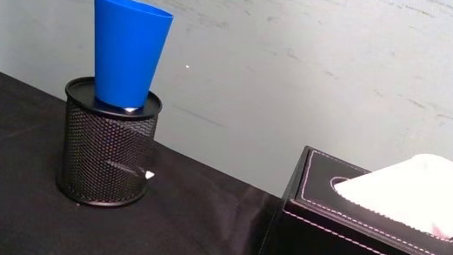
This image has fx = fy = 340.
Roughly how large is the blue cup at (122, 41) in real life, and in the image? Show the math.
Physical size: about 9.4 cm
Edges: (104, 100), (135, 1)
Apparent size = sqrt((135 - 104)^2 + (100 - 1)^2) = 104 px
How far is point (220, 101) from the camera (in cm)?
69.9
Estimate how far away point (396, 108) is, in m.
0.59
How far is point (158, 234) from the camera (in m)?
0.31
